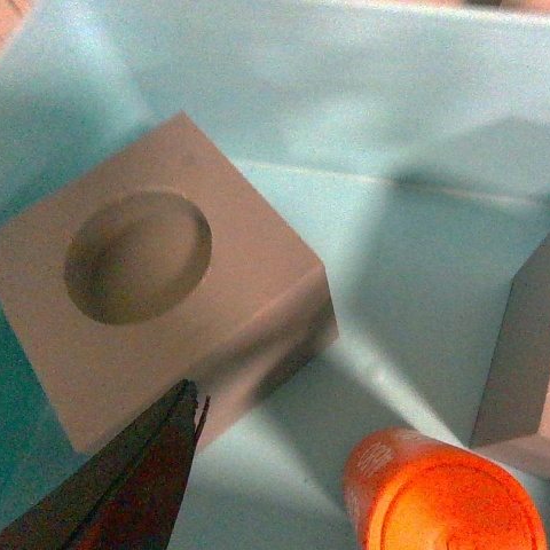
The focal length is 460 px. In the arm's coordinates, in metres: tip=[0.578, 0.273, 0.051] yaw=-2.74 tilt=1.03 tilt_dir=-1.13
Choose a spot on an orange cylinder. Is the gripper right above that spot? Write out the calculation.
Orange cylinder: pixel (446, 499)
Going straight down, the gripper lands at: (359, 447)
Offset right in the picture ≈ 0.021 m
Offset up in the picture ≈ -0.021 m
Picture right, in the arm's axes = (cos(yaw), sin(yaw)) = (cos(-2.74), sin(-2.74)) = (-0.920, -0.391)
Picture up, in the arm's axes = (-sin(yaw), cos(yaw)) = (0.391, -0.920)
Move = offset right · picture right + offset up · picture up = 0.021 · (-0.920, -0.391) + (-0.021) · (0.391, -0.920) = (-0.028, 0.011) m
Goal = tip + move = (0.578, 0.273) + (-0.028, 0.011) = (0.550, 0.284) m
Distance to move = √((-0.028)² + 0.011²) = 0.030 m
Lined up (within 0.02 m)? 0.030 ≥ 0.02, so no
